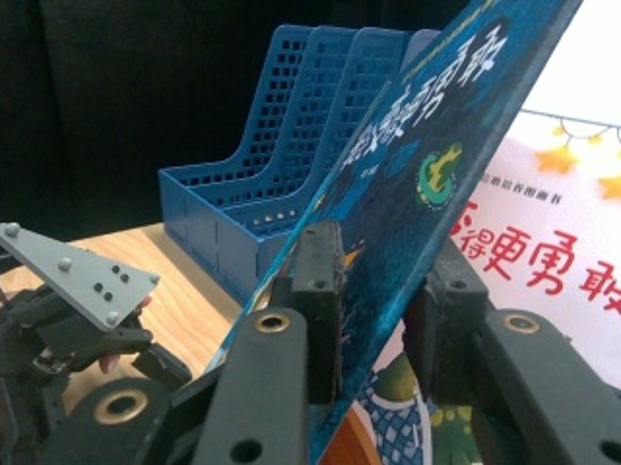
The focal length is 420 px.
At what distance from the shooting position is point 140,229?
60.1 cm

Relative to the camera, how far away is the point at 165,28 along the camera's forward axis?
1161mm

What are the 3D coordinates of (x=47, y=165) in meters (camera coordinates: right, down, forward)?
(-0.660, -0.169, 1.096)

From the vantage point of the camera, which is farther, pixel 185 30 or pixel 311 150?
pixel 185 30

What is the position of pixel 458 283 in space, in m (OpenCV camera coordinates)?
(0.027, 0.009, 0.075)

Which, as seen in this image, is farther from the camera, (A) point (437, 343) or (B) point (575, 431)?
(A) point (437, 343)

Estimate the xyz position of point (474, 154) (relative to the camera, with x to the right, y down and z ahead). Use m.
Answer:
(0.034, -0.016, 0.085)

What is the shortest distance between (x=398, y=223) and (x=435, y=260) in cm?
2.2

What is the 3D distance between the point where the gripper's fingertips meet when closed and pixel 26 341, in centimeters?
21.3

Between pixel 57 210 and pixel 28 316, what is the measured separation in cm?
105.9

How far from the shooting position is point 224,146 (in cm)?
137.5

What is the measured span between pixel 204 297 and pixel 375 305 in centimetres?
38.9

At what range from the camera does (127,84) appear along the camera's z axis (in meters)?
1.15

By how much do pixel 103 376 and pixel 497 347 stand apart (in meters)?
0.35

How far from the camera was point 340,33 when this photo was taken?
0.55m

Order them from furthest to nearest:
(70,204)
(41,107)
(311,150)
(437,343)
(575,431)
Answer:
(70,204) > (41,107) > (311,150) > (437,343) > (575,431)

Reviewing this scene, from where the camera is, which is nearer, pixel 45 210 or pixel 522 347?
pixel 522 347

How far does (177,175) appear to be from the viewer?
56.1cm

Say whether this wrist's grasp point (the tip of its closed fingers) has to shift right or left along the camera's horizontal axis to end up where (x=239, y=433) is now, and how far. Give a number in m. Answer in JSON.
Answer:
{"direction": "left", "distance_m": 0.024}

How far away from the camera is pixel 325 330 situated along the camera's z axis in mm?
77

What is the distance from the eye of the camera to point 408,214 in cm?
10.1

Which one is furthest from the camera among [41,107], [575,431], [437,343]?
[41,107]

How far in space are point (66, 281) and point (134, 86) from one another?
1.09 metres

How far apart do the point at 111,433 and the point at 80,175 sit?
1.25m

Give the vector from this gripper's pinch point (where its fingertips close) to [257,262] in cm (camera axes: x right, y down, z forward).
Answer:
(-6.4, 2.1, 28.0)

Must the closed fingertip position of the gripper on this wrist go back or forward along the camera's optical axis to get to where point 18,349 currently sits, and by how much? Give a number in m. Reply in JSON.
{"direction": "forward", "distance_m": 0.117}

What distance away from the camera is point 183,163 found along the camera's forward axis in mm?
1316
